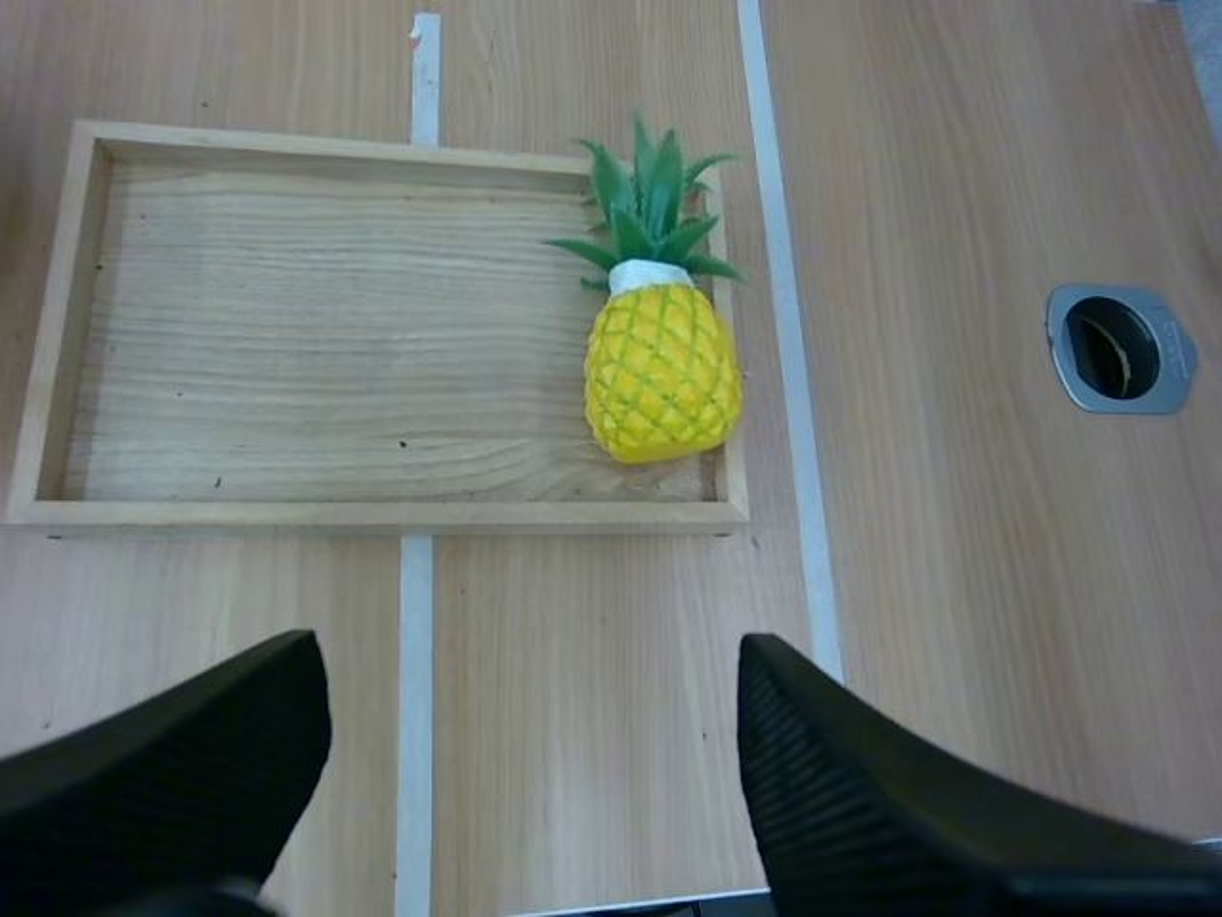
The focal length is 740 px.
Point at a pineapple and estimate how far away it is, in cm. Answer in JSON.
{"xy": [663, 383], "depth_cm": 25.3}
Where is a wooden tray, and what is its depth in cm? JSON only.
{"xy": [298, 333], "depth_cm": 29.4}
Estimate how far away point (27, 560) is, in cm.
26.6
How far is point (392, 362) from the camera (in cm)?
29.8
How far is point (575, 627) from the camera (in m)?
0.292
